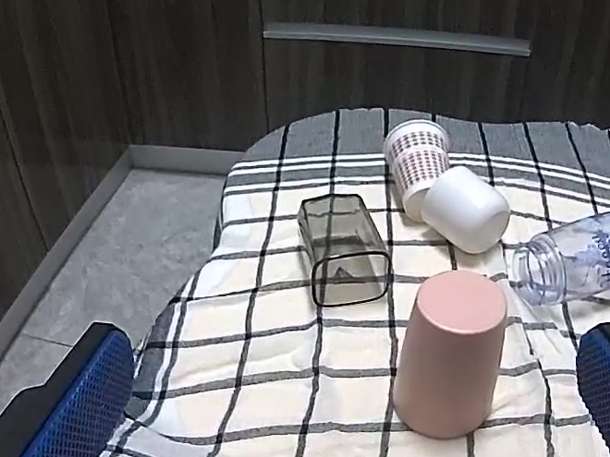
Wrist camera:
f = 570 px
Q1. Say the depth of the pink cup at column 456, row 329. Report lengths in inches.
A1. 12.7 in.

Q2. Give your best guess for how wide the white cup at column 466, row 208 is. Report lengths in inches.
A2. 3.3 in.

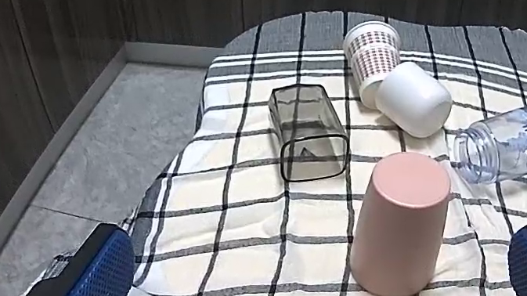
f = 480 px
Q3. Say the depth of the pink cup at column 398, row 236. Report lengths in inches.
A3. 13.0 in.

